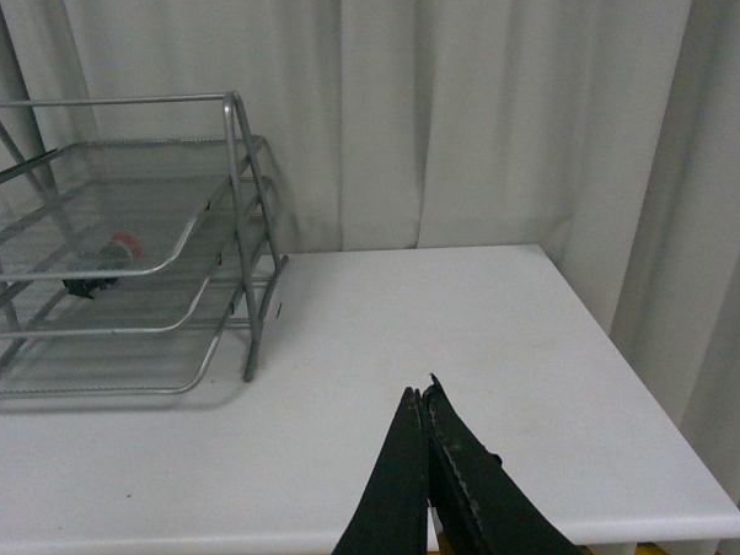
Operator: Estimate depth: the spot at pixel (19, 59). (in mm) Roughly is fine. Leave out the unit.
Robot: 586
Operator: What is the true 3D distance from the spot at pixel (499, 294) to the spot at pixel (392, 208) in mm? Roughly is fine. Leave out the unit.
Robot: 193
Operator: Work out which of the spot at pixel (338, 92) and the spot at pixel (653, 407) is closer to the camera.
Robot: spot at pixel (653, 407)
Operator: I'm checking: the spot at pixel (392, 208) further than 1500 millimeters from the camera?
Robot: No.
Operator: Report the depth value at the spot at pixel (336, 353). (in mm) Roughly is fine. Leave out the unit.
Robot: 534
